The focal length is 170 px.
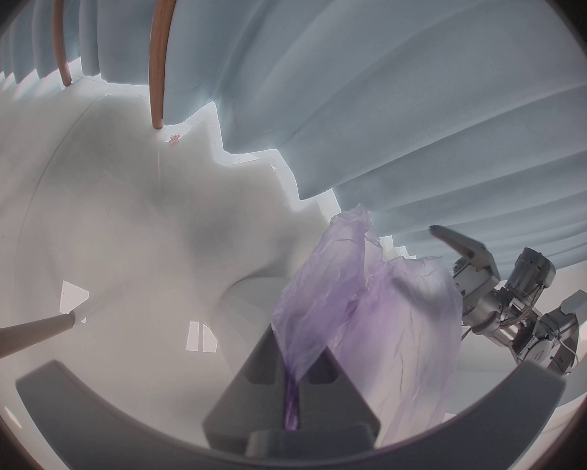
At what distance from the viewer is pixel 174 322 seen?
0.830 ft

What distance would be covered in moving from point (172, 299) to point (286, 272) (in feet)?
0.86

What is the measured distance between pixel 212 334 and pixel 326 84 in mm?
493

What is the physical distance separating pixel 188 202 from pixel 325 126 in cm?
30.6

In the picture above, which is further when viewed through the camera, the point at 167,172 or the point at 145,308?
the point at 167,172

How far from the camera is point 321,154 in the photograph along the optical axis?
317mm

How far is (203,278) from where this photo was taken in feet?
1.00

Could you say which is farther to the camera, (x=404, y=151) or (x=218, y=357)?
(x=218, y=357)

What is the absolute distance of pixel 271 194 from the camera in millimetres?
433

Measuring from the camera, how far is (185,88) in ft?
0.67

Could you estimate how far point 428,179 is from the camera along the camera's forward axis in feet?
1.00

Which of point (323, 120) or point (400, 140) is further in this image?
point (323, 120)

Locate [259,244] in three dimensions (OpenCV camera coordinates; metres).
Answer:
(-0.079, 0.021, 0.393)

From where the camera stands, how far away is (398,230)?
21.15 inches

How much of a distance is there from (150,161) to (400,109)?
1.498 feet

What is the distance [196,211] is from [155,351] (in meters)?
0.28

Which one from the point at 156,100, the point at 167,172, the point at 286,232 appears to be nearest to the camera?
the point at 156,100

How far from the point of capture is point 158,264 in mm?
255

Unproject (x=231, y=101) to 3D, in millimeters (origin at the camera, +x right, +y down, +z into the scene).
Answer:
(-122, -267, 274)

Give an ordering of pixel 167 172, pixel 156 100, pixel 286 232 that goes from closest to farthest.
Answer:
pixel 156 100, pixel 167 172, pixel 286 232

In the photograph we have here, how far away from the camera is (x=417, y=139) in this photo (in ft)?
0.64

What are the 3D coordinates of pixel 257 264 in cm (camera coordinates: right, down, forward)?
(-8.2, 6.8, 38.2)

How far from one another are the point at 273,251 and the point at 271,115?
29.3 cm
